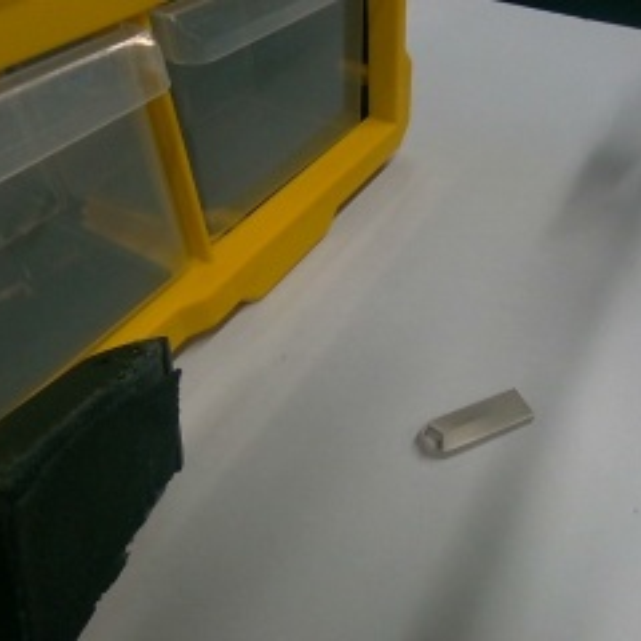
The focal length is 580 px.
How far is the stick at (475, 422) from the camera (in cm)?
20.2
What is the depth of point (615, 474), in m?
0.186
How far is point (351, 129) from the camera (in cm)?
27.3
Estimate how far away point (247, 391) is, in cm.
20.2
